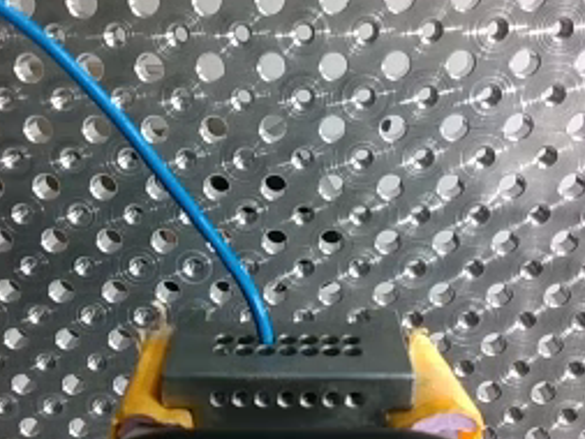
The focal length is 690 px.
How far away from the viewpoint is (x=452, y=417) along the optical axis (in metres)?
0.11

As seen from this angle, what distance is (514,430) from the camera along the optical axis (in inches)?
10.58

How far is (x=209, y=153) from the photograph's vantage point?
239 millimetres

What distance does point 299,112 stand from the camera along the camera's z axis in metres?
0.23

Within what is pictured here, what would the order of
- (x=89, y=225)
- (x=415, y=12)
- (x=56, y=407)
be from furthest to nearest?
(x=56, y=407), (x=89, y=225), (x=415, y=12)

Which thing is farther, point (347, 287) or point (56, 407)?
point (56, 407)

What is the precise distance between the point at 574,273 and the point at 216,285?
0.419 feet

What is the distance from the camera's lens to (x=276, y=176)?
0.795 feet

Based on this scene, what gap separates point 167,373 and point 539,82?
0.549ft

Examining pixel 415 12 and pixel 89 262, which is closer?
pixel 415 12

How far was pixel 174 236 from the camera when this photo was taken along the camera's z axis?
0.820 ft

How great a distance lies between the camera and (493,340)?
25.8cm

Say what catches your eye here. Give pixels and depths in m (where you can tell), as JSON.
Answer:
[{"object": "perforated table", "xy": [532, 197], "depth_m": 0.240}, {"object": "blue cable", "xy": [135, 137]}, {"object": "dark grey connector", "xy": [287, 370], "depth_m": 0.112}]

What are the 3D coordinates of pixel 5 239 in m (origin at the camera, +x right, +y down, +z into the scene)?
(-0.105, 0.007, 0.252)

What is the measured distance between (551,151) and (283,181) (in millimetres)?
90

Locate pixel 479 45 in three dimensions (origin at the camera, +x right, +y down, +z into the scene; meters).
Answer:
(0.059, -0.055, 0.225)

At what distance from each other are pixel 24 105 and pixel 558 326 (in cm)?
20.3

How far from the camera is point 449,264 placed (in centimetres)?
24.8
